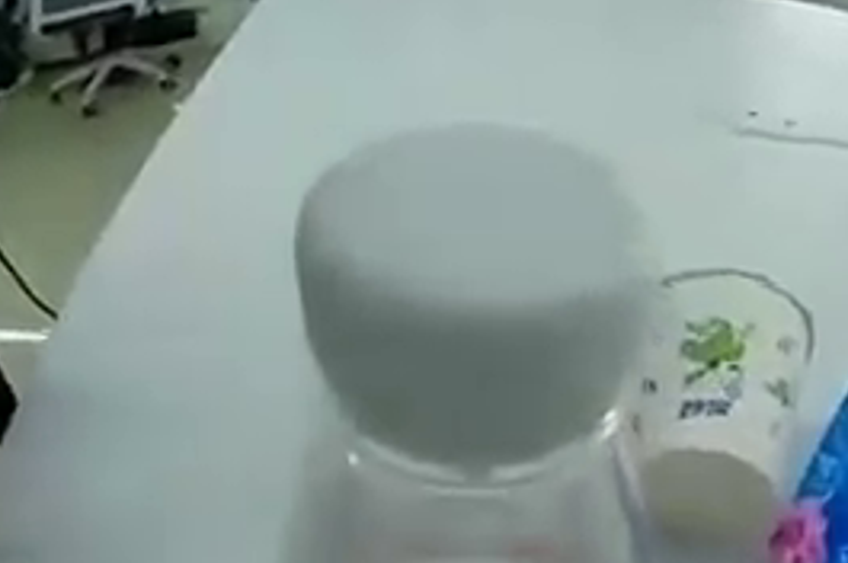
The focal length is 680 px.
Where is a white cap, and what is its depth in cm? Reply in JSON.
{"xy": [475, 273], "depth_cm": 5.0}
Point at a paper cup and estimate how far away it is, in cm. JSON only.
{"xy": [731, 337], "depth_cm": 21.9}
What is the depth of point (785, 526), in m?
0.194
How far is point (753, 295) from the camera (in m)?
0.231
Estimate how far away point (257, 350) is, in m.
0.291
